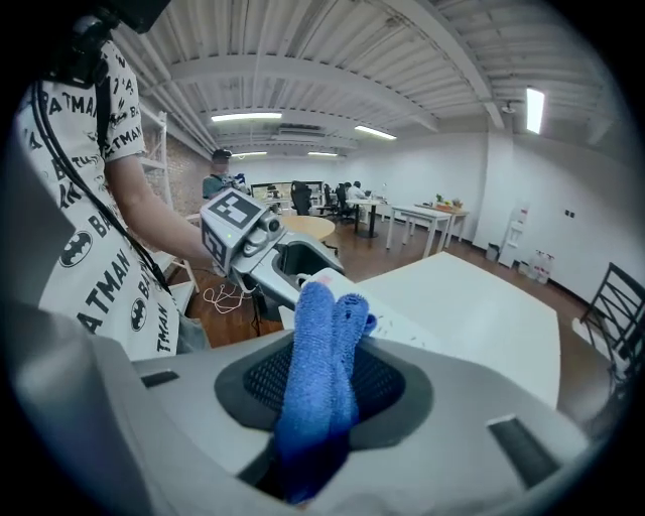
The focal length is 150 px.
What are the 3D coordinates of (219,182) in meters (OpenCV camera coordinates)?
(-1.054, -0.745, 1.255)

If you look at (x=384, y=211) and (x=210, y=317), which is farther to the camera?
(x=384, y=211)

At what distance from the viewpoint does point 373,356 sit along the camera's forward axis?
0.198 feet

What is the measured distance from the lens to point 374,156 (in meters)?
4.47

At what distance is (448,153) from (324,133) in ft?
11.83

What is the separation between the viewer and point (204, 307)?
4.277ft

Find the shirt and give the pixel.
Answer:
(87,266)

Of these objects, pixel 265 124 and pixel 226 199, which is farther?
pixel 265 124

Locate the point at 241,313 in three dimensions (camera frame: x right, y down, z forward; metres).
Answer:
(-0.782, 0.537, 1.279)

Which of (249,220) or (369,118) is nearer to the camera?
(249,220)

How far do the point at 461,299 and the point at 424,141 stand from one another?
185.78 inches

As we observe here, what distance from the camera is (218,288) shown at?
162.3cm

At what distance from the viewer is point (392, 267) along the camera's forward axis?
204.1 cm

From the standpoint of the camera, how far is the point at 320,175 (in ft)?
18.55

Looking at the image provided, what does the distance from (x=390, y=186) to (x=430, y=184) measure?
4.217 feet

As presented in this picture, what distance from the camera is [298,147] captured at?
16.039 ft

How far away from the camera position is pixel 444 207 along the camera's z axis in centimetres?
243.4

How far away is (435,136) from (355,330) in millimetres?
4960
